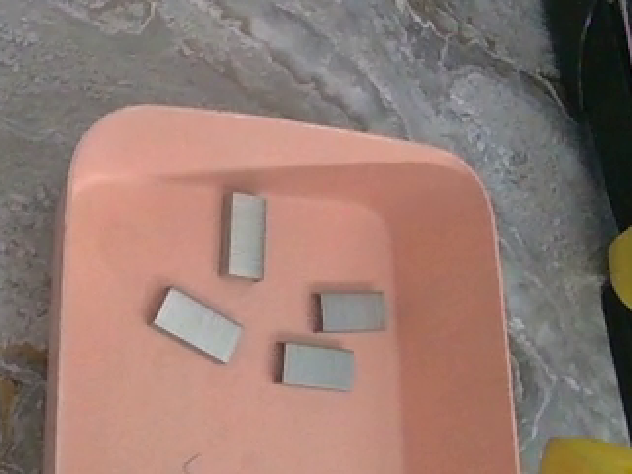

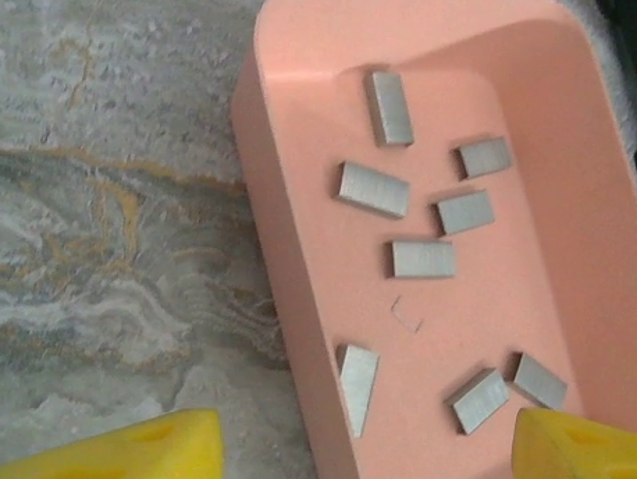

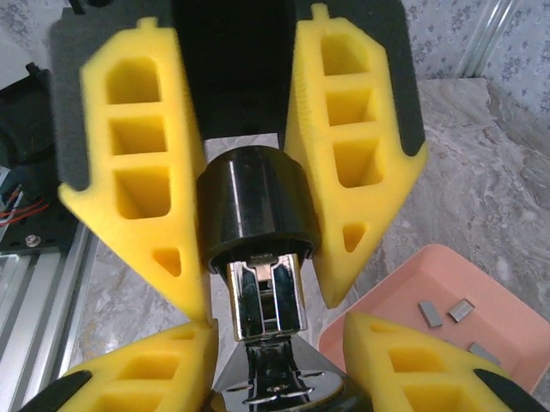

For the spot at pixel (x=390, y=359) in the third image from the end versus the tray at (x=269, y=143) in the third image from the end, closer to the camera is the tray at (x=269, y=143) in the third image from the end.
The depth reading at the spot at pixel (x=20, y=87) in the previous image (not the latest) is fifteen centimetres.
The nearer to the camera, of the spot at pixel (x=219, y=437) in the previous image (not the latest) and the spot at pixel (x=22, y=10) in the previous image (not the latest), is the spot at pixel (x=219, y=437) in the previous image (not the latest).
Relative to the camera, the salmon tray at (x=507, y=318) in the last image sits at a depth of thirty-one centimetres.
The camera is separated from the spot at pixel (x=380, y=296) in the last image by thirty-two centimetres.
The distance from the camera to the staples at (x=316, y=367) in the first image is twenty-four centimetres.
